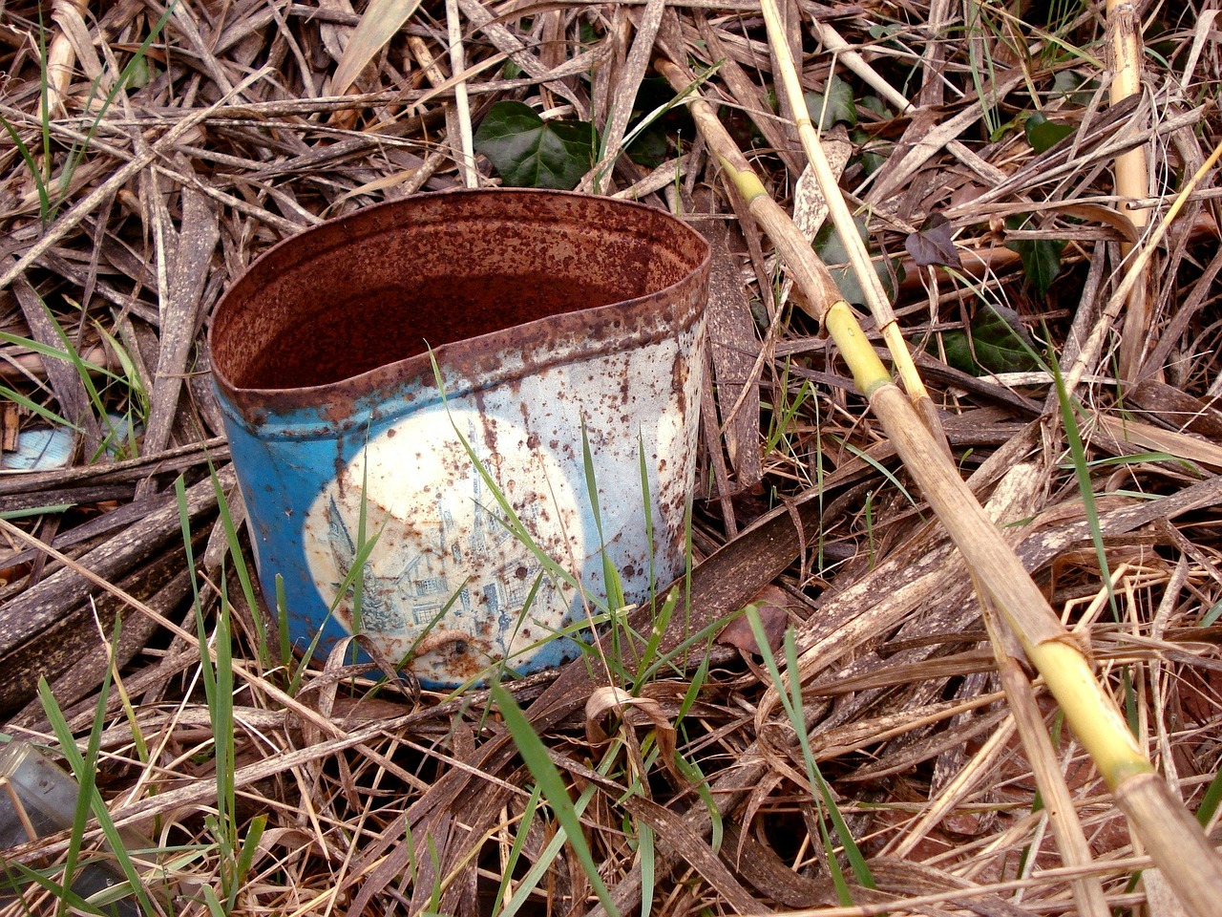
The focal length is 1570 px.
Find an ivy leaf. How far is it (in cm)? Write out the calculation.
Pixel: (536, 147)
Opposite edges: (478, 130), (593, 164)
Apparent size = √((593 − 478)² + (164 − 130)²) = 120 px
Actual size ≈ 4.5 cm
Depth = focal length × actual size ÷ apparent size = 1570 × 4.5 ÷ 120 = 58.9 cm
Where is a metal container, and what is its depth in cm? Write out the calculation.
Pixel: (471, 437)
Opposite edges: (265, 594), (684, 223)
Apparent size = √((684 − 265)² + (594 − 223)²) = 560 px
Actual size ≈ 16.2 cm
Depth = focal length × actual size ÷ apparent size = 1570 × 16.2 ÷ 560 = 45.4 cm
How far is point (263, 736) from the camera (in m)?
0.445
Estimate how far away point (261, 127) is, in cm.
60.4
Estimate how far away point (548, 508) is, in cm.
45.1
